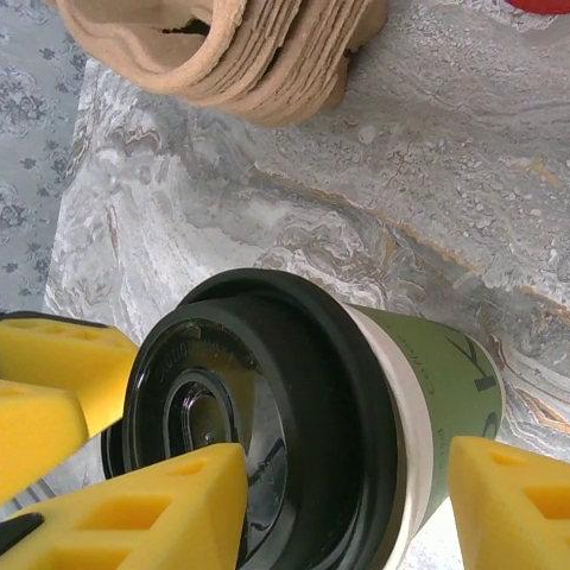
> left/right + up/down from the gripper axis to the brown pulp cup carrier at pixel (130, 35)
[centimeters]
Move 8.5 centimeters left and 8.4 centimeters up.
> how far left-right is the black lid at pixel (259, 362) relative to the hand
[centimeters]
Approximately 2.0 centimeters left.
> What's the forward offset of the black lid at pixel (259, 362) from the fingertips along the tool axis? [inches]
0.7 inches.
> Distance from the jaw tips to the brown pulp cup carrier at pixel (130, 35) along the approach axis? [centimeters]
Roughly 14.0 centimeters ahead of the tips.
